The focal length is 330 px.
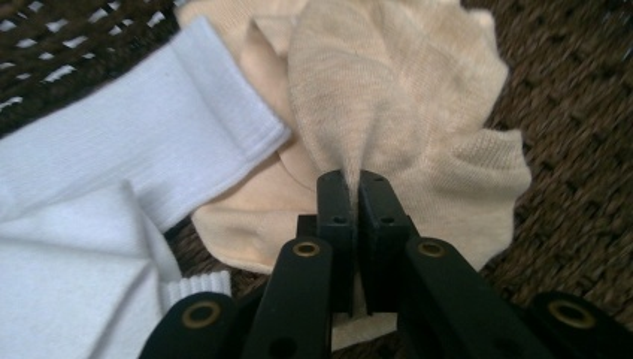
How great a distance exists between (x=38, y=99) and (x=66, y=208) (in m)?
0.072

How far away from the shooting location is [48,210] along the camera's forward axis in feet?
0.324

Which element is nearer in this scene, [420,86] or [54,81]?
[420,86]

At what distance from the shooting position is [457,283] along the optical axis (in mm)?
60

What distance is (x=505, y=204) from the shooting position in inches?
3.89

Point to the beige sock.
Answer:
[403, 90]

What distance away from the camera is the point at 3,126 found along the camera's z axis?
0.447ft

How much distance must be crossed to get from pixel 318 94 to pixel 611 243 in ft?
0.412

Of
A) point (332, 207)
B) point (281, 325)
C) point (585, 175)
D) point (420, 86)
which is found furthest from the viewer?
point (585, 175)

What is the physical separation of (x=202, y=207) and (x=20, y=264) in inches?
2.11

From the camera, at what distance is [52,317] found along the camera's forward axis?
0.091 metres

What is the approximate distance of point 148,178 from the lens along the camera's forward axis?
12.4 centimetres

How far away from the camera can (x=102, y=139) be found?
0.425 ft

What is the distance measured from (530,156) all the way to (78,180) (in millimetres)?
181

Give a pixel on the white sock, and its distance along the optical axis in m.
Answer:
(141, 141), 0.130 m

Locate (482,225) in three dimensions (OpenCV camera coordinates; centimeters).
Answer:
(5.0, 1.4, 9.8)

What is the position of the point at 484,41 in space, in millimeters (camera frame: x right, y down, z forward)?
(55, -45, 105)

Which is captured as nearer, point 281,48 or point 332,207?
point 332,207

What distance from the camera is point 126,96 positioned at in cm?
13.6
